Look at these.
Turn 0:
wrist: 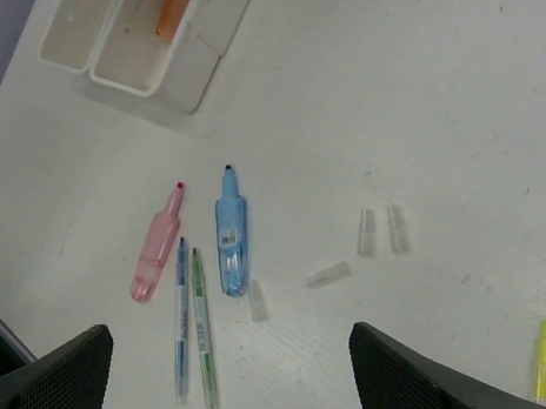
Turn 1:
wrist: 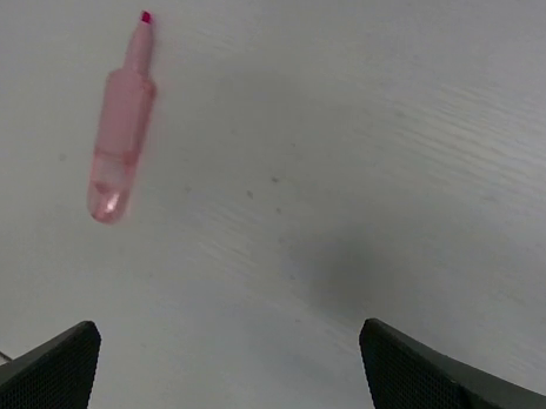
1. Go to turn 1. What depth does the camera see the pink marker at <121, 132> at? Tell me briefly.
I'd estimate 10.0 inches.
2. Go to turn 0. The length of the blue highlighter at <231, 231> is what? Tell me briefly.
Looks like 4.5 inches.
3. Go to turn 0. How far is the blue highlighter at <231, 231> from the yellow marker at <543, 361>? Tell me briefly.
They're about 9.1 inches apart.
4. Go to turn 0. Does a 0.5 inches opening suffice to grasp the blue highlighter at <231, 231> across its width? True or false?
false
